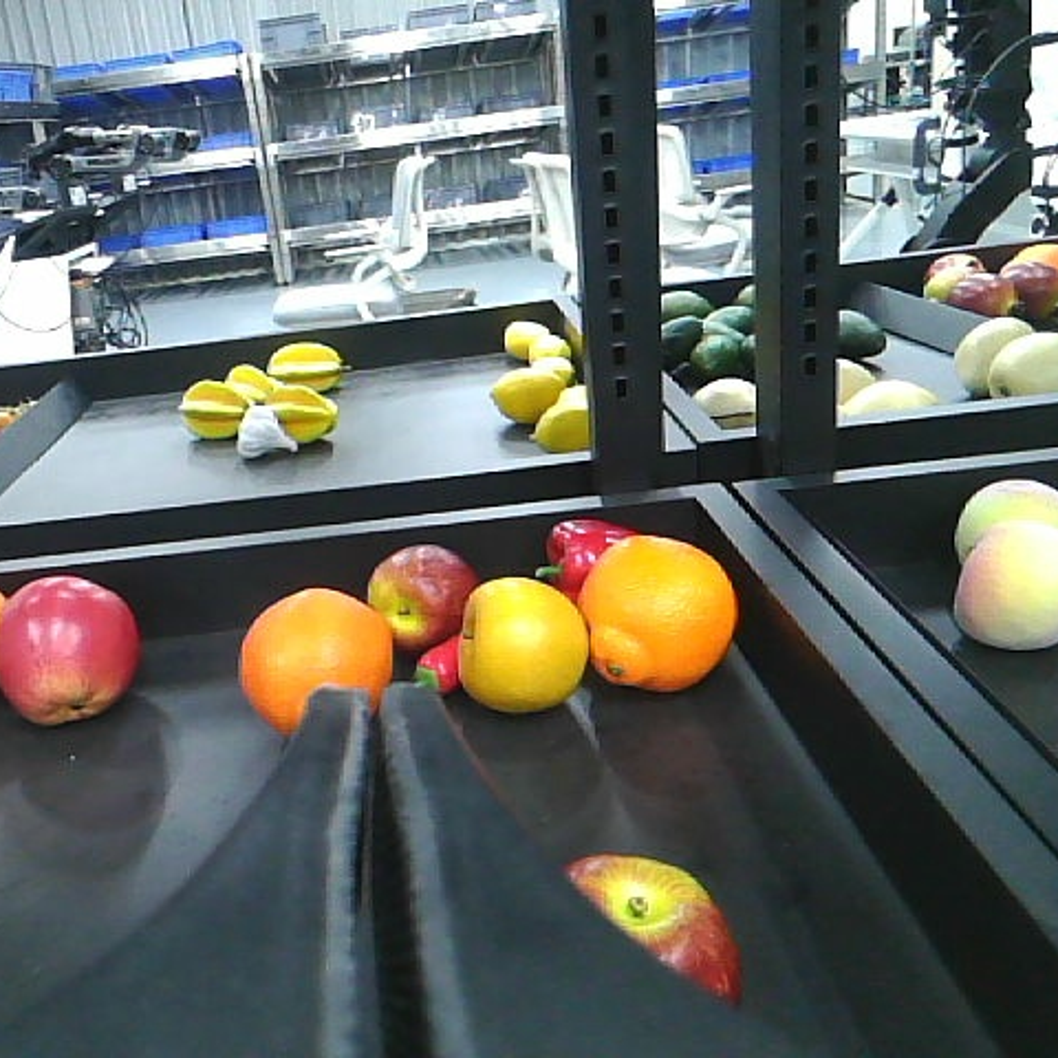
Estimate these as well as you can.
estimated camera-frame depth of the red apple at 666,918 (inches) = 15
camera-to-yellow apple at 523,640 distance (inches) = 25
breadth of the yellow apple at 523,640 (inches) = 3
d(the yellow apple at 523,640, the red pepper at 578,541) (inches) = 6
